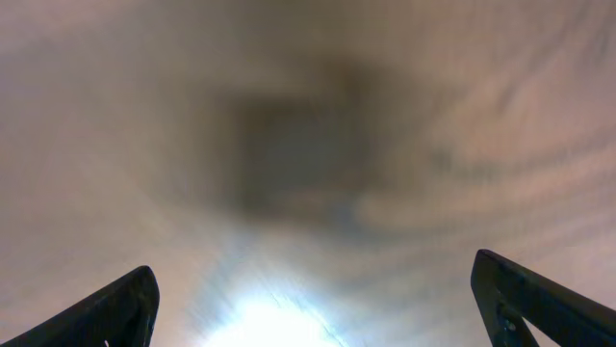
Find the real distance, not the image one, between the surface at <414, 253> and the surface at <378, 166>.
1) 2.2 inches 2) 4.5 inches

1

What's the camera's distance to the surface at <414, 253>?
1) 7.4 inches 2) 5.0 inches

1

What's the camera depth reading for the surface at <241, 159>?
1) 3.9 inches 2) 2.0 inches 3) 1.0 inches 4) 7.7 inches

4

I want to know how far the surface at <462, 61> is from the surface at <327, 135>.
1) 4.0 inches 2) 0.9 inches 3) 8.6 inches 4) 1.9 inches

1

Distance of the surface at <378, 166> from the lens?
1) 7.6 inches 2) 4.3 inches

1

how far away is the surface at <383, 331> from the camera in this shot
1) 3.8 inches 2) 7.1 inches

2

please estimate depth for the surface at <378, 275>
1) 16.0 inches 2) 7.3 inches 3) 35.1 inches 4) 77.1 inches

2

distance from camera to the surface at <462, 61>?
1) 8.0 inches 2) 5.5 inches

1

